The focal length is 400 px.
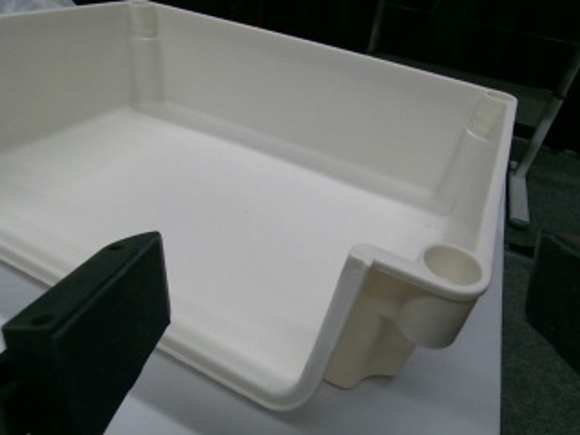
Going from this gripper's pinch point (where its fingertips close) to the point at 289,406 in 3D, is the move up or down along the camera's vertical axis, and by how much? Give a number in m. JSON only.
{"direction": "down", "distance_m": 0.053}

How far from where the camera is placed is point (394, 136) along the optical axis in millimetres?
273

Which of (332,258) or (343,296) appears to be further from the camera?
(332,258)

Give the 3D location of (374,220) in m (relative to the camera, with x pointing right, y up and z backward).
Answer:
(0.055, -0.002, -0.252)

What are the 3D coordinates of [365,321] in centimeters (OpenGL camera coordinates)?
(2.4, -3.3, -12.2)

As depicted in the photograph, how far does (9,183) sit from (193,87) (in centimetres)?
15.4

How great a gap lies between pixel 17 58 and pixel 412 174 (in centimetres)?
26.9

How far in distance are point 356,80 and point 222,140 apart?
115mm

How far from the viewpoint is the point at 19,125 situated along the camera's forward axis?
0.271 meters

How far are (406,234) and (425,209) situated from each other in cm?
3.4

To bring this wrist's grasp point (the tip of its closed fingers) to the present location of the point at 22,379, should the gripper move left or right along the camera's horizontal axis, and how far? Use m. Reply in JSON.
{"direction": "left", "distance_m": 0.055}

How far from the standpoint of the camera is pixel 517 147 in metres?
1.981

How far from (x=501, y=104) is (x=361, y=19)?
1.719 m

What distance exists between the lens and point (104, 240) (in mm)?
216

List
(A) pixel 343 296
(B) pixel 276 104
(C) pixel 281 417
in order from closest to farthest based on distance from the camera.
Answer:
(A) pixel 343 296 → (C) pixel 281 417 → (B) pixel 276 104

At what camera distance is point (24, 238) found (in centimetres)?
21.1

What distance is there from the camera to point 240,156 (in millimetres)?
299

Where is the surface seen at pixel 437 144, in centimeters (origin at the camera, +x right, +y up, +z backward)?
(10.0, 5.0, -26.1)

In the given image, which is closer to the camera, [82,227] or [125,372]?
[125,372]

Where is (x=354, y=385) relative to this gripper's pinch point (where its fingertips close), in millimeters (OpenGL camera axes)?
(10, -60, -43)

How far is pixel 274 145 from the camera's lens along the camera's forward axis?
0.315 m

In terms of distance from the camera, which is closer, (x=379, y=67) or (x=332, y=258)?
(x=332, y=258)

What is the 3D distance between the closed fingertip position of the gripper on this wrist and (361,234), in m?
0.131

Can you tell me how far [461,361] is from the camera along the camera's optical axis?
171mm

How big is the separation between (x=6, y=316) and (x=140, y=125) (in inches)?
7.38

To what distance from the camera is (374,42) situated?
1736mm

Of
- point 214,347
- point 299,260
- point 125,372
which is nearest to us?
point 125,372
